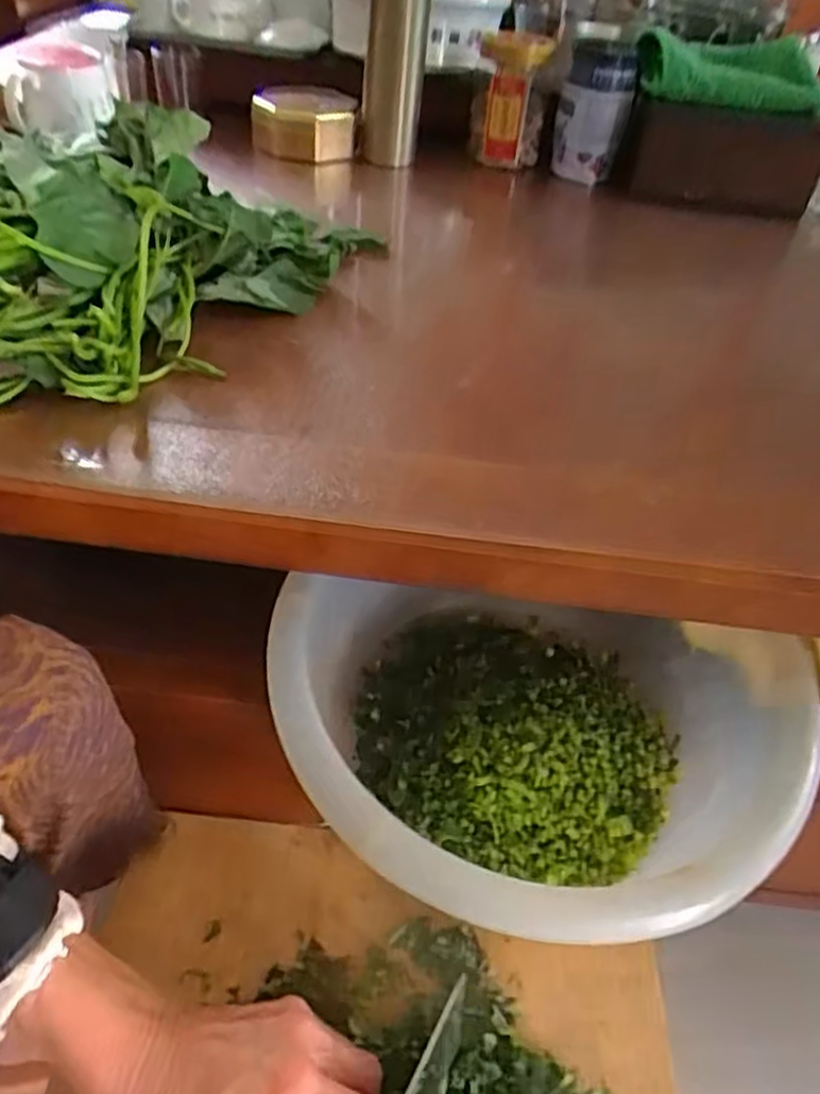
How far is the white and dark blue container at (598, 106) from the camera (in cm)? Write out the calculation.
Opposite edges: (610, 43), (575, 183)
Physical size ≈ 16.5 cm
Apparent size = √((610 − 575)² + (183 − 43)²) = 144 px
Focal length ≈ 750 px
Distance = focal length × physical size / apparent size = 750 × 16.5 / 144 = 85.9 cm
